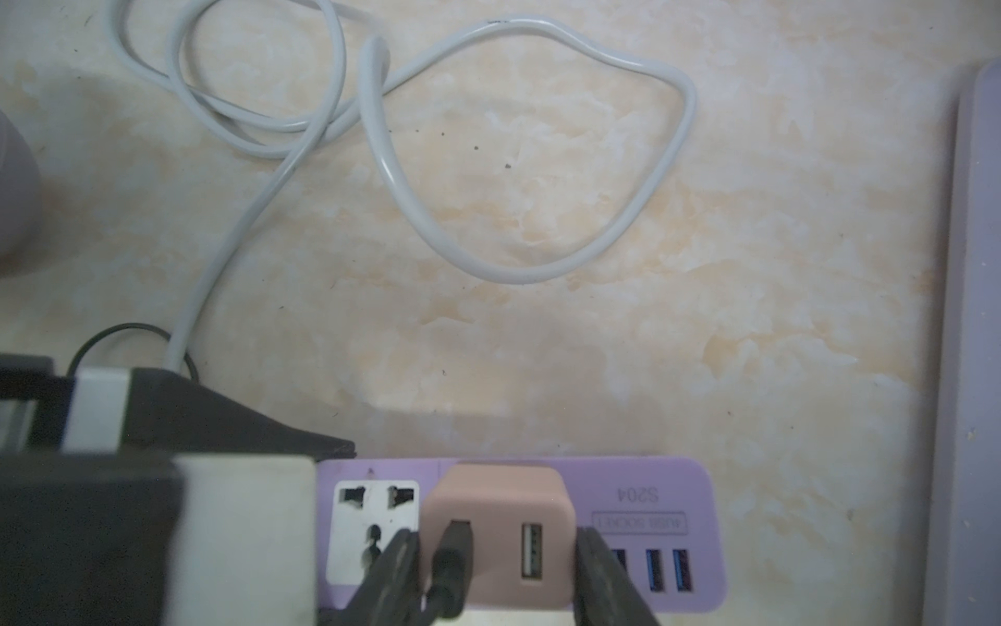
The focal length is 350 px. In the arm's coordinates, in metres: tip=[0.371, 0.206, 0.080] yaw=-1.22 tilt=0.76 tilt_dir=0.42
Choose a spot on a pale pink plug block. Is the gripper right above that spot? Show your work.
Pale pink plug block: pixel (498, 504)
Where the gripper would land: (498, 528)
Error right in the picture ≈ 0.001 m
Error up in the picture ≈ 0.007 m
Picture right, in the arm's axes = (cos(yaw), sin(yaw)) = (cos(-1.22), sin(-1.22)) = (0.344, -0.939)
Picture up, in the arm's axes = (-sin(yaw), cos(yaw)) = (0.939, 0.344)
Move = error right × picture right + error up × picture up = 0.001 × (0.344, -0.939) + 0.007 × (0.939, 0.344) = (0.007, 0.001) m
Target = tip + move = (0.371, 0.206) + (0.007, 0.001) = (0.378, 0.207) m
Length of the move = √(0.007² + 0.001²) = 0.007 m
Lined up (within 0.02 m)? 0.007 < 0.02, so yes
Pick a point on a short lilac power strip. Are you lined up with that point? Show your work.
Short lilac power strip: pixel (650, 520)
Where the gripper would land: (498, 528)
Error right in the picture ≈ 0.050 m
Error up in the picture ≈ -0.002 m
Picture right, in the arm's axes = (cos(yaw), sin(yaw)) = (cos(-1.22), sin(-1.22)) = (0.344, -0.939)
Picture up, in the arm's axes = (-sin(yaw), cos(yaw)) = (0.939, 0.344)
Move = error right × picture right + error up × picture up = 0.050 × (0.344, -0.939) + (-0.002) × (0.939, 0.344) = (0.015, -0.048) m
Target = tip + move = (0.371, 0.206) + (0.015, -0.048) = (0.386, 0.158) m
Length of the move = √(0.015² + (-0.048)²) = 0.050 m
Lined up (within 0.02 m)? 0.050 ≥ 0.02, so no
